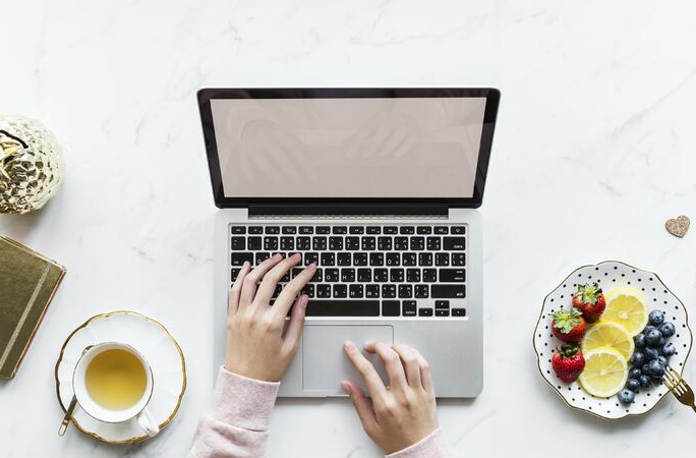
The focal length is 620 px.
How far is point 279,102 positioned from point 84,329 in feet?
1.45

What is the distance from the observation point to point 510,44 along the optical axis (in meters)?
0.96

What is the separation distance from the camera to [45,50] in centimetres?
95

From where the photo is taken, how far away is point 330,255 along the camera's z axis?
0.90 m

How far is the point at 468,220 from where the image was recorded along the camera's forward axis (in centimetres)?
91

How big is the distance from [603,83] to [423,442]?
0.60 m

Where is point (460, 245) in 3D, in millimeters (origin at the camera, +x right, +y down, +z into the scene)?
(163, 24, 906)

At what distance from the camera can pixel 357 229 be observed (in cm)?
90

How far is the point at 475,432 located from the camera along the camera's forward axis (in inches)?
36.6

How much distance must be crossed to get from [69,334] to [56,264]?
0.11 m

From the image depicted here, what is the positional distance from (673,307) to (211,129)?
0.71 meters

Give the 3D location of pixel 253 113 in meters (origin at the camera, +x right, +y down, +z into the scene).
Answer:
(-0.12, -0.15, 0.81)

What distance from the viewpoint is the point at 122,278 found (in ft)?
3.09

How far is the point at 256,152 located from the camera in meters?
0.84

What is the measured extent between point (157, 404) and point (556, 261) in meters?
0.63

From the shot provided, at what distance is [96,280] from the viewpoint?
37.0 inches

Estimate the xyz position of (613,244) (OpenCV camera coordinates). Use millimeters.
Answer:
(403, 24, 955)

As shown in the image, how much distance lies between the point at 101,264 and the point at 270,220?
273 millimetres
